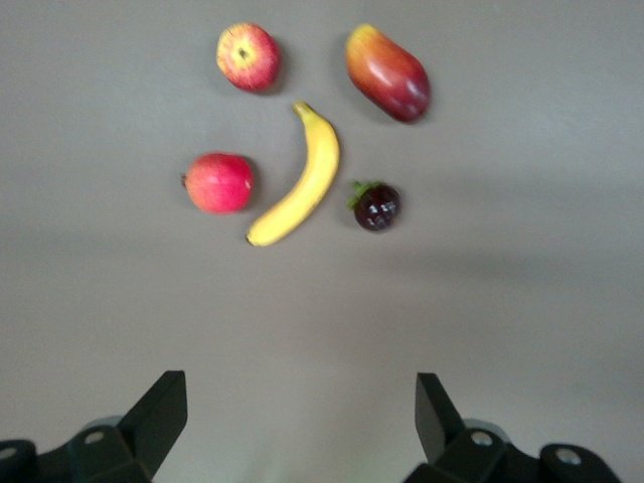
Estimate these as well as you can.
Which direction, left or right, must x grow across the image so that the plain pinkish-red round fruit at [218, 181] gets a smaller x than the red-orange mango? right
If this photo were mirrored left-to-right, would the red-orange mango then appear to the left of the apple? yes
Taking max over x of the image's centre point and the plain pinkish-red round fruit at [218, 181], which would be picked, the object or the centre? the centre
